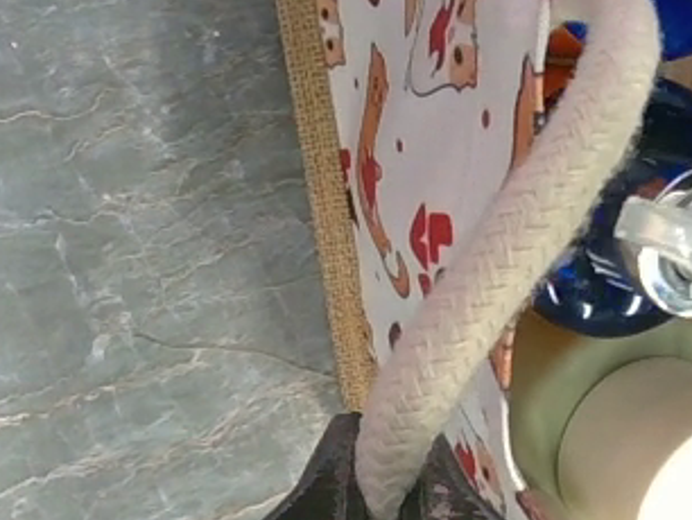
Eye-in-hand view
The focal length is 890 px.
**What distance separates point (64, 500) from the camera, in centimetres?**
about 29.9 centimetres

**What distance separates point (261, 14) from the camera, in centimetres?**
about 28.1 centimetres

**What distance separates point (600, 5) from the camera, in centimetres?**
about 11.7 centimetres

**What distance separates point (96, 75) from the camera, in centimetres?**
about 27.2 centimetres

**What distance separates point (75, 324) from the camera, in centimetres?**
about 28.7 centimetres

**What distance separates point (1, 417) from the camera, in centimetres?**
about 28.7 centimetres

